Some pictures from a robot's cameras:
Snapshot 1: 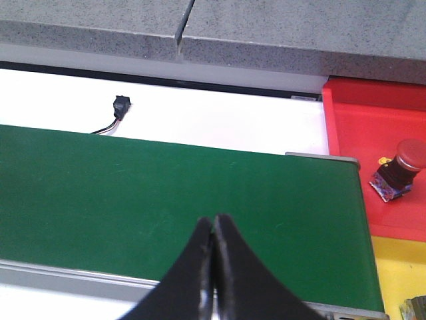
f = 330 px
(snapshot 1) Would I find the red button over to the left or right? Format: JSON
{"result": "right"}
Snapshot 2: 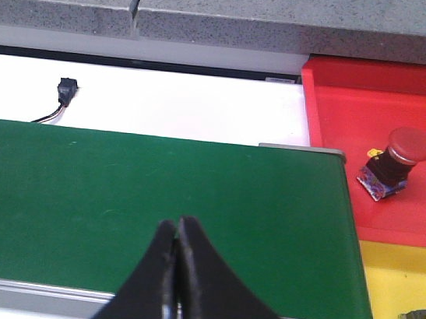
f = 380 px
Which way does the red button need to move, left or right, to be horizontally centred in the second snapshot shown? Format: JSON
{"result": "left"}
